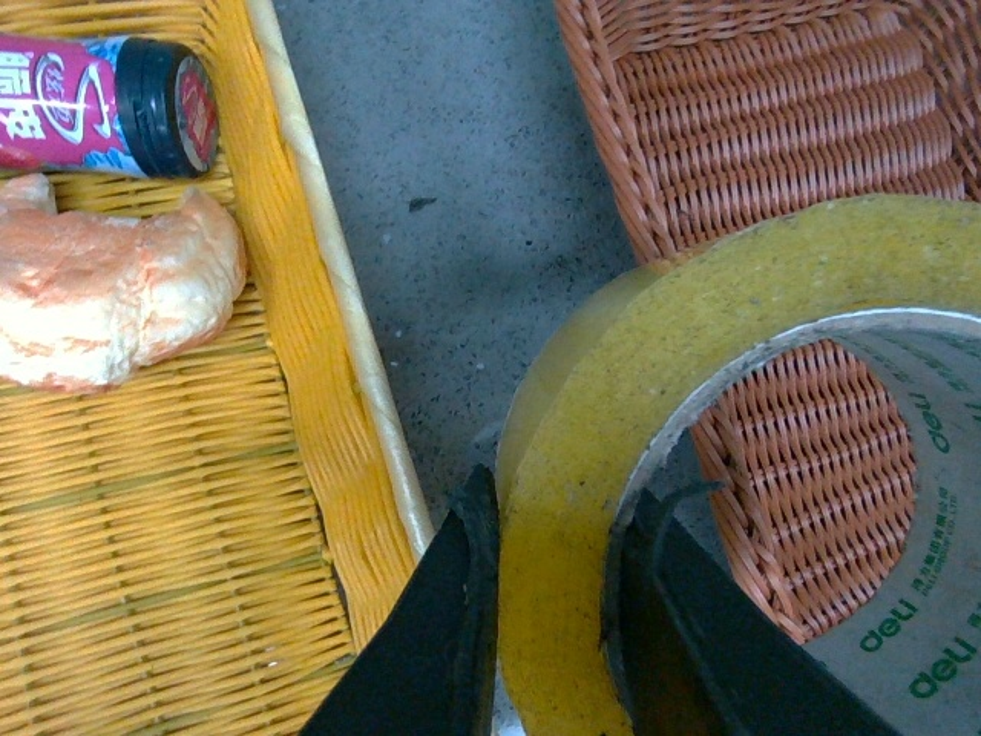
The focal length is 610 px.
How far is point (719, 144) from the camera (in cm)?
28.5
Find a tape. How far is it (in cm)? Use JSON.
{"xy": [567, 491], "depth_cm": 8.3}
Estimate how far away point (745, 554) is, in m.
0.204
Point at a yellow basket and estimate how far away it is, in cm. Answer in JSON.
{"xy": [154, 537], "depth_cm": 22.9}
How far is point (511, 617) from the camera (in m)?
0.085
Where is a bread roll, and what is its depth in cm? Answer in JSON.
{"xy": [108, 299], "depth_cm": 19.5}
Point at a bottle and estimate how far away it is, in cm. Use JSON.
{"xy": [85, 108], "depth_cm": 20.6}
